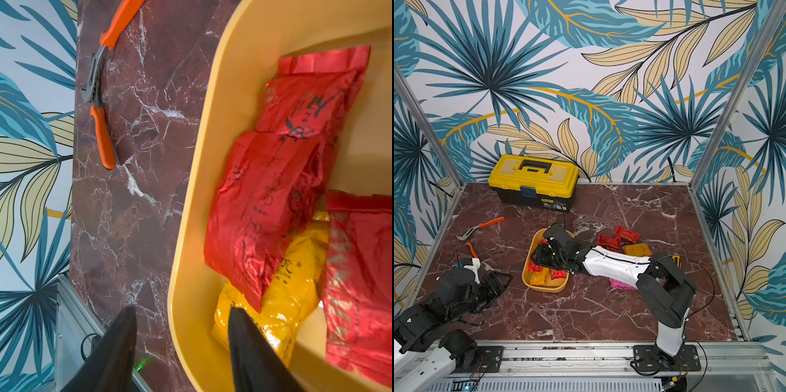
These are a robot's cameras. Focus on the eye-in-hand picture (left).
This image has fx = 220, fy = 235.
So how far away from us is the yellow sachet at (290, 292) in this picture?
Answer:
0.141 m
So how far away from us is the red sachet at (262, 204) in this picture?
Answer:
0.128 m
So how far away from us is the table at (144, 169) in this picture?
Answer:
0.287 m
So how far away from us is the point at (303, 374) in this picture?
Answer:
0.168 m
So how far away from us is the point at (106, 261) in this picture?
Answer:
0.369 m
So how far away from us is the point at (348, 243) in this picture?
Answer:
0.124 m
